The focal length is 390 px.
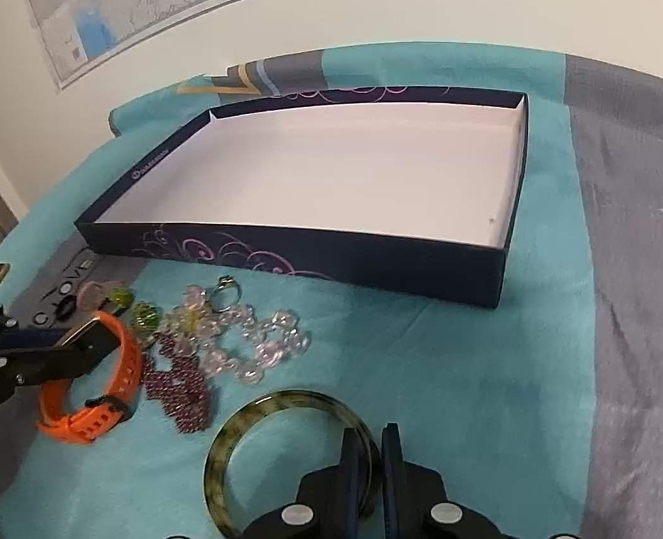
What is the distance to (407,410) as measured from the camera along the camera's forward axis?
125 millimetres

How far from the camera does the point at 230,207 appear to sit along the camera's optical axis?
25.6 cm

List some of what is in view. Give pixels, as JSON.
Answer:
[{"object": "mottled green-brown bangle", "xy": [217, 464]}]

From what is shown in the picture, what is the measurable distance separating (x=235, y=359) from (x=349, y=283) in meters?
0.060

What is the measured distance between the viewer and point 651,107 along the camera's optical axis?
10.06 inches

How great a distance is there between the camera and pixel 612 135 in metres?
0.230

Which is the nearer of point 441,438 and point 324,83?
point 441,438

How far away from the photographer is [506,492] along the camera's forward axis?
9.5 cm

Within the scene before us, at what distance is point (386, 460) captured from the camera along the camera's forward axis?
0.092 meters

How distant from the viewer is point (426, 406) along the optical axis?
0.124 meters

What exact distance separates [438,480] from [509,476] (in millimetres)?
34

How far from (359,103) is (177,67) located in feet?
1.191

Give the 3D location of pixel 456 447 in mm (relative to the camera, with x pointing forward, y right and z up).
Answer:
(111, 40, -56)

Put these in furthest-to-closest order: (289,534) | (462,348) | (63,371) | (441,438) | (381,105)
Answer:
(381,105) → (63,371) → (462,348) → (441,438) → (289,534)

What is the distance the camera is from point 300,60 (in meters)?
0.412

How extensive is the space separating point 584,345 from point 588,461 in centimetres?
4.7

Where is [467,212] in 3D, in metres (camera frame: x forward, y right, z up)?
(0.196, 0.071, 0.032)

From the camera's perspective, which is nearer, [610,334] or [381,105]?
[610,334]
